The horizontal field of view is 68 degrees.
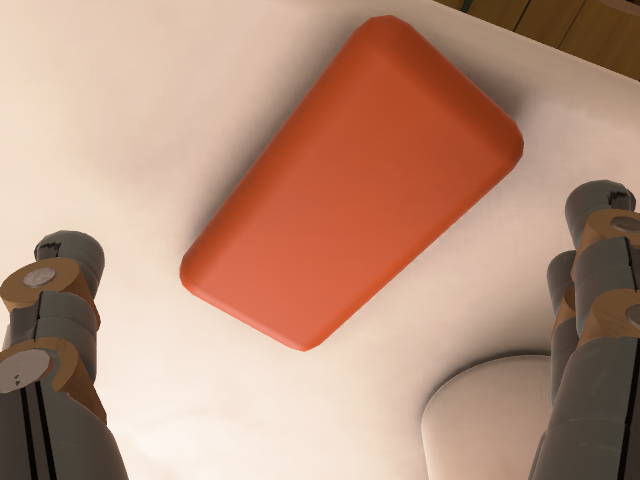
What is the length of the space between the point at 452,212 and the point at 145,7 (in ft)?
0.307

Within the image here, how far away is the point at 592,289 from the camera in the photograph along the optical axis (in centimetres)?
7.9

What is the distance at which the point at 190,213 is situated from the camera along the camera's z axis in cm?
14.8

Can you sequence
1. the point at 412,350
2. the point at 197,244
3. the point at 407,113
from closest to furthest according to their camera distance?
1. the point at 407,113
2. the point at 197,244
3. the point at 412,350

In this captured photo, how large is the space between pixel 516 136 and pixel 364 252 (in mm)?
49

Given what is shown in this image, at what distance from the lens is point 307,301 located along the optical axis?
14.4 centimetres

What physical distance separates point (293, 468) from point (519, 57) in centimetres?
19.7

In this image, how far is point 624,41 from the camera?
0.805 meters

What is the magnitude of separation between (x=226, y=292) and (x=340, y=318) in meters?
0.036

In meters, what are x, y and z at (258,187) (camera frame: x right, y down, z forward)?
(-0.016, -0.014, 0.125)

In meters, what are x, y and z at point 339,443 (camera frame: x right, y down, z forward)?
(0.009, 0.092, 0.213)

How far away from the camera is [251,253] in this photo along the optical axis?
0.134 meters

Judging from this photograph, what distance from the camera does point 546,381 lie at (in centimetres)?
16.5

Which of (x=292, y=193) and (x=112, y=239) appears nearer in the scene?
(x=292, y=193)

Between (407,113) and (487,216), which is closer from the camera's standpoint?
(407,113)

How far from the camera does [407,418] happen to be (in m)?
0.203

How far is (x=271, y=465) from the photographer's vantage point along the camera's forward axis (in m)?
0.224

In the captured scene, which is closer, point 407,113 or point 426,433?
point 407,113

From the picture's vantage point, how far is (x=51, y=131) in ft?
0.440

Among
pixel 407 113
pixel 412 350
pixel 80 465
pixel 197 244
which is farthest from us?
pixel 412 350

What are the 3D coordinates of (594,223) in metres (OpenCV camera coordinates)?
(0.053, -0.003, 0.091)

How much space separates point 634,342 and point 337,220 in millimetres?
77
